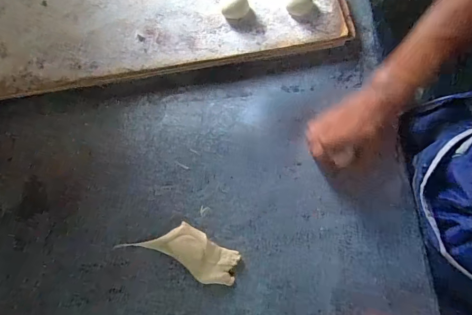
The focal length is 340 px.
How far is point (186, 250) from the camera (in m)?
0.436
